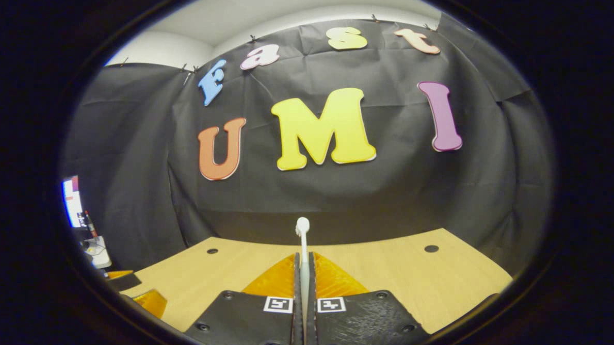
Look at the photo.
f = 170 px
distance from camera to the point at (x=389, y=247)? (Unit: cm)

49.6

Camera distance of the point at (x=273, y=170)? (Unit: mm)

649

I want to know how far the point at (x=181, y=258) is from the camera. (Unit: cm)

46.1

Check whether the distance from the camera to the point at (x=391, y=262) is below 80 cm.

Yes.

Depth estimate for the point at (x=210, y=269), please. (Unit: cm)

42.1

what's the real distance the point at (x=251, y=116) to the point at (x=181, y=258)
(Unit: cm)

80.9

